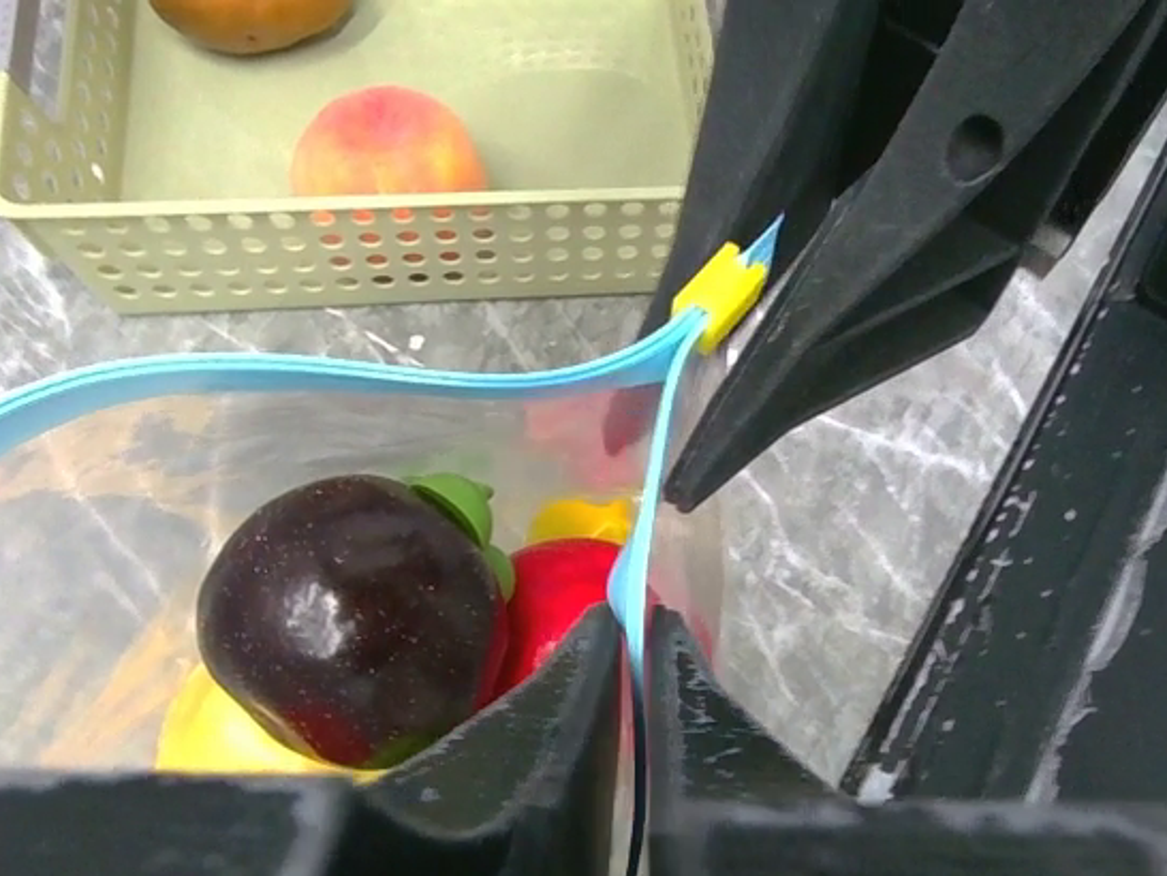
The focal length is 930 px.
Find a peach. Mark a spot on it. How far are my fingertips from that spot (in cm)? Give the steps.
Where the fingertips would meet: pixel (637, 627), depth ≈ 14.9 cm
Peach: pixel (387, 150), depth ≈ 36.2 cm
Ahead = object depth − fingertip depth = 36.2 − 14.9 = 21.3 cm
Right of the fingertips ≈ -10.7 cm
Down from the fingertips ≈ -16.3 cm
Distance = √(ahead² + right² + down²) = √(21.3² + (-10.7)² + (-16.3)²) = 28.9 cm
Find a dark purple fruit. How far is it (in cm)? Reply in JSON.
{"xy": [345, 620], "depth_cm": 17.8}
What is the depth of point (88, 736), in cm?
34.1
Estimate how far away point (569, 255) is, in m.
0.392
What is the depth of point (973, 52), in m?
0.129
